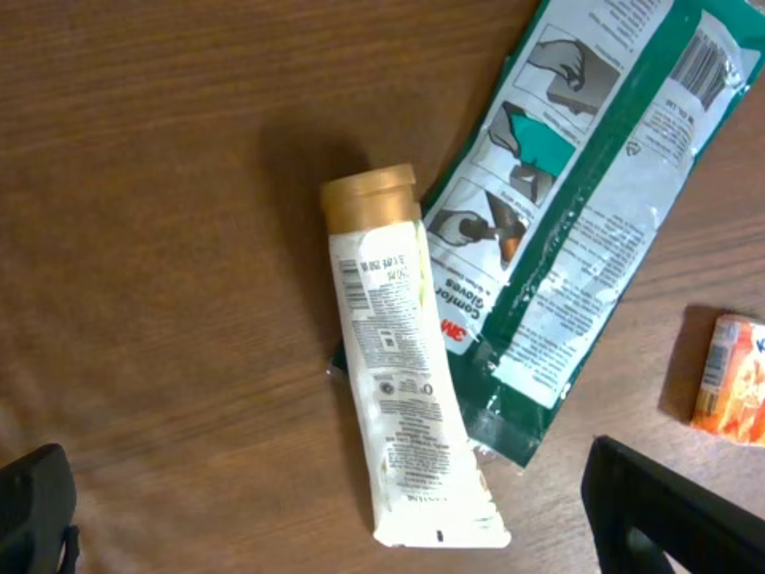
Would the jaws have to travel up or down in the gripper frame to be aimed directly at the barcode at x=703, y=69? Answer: up
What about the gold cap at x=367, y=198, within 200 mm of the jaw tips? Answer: yep
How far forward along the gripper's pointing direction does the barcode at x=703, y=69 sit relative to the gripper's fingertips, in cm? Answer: 25.0
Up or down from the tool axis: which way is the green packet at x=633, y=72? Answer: up
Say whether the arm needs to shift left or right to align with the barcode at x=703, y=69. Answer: right
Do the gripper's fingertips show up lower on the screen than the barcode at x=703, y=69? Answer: yep
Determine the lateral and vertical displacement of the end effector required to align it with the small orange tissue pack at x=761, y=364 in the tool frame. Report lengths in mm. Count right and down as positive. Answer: [261, 106]
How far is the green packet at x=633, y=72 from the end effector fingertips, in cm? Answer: 30.0
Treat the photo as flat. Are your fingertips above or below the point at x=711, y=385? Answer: below
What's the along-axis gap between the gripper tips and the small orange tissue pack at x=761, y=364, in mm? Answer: 189
